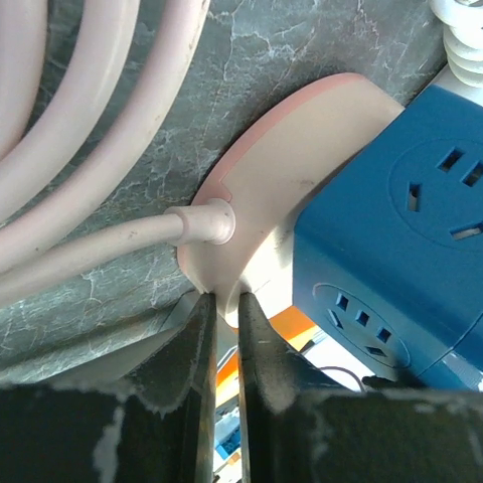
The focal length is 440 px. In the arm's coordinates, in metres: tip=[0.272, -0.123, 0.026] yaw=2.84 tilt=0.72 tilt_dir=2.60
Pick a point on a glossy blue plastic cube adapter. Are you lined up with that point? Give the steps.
Glossy blue plastic cube adapter: pixel (471, 233)
Going straight down, the gripper lands at: (182, 251)
Error right in the picture ~ 0.037 m
Error up in the picture ~ 0.055 m
Picture right, in the arm's axes = (cos(yaw), sin(yaw)) = (cos(2.84), sin(2.84)) = (-0.955, 0.297)
Picture up, in the arm's axes = (-sin(yaw), cos(yaw)) = (-0.297, -0.955)
Move = error right * picture right + error up * picture up = 0.037 * (-0.955, 0.297) + 0.055 * (-0.297, -0.955) = (-0.052, -0.042) m
Target = tip + move = (0.272, -0.123) + (-0.052, -0.042) = (0.220, -0.165) m
Length of the move = sqrt((-0.052)**2 + (-0.042)**2) = 0.067 m
Lined up (within 0.02 m)? 0.067 >= 0.02, so no
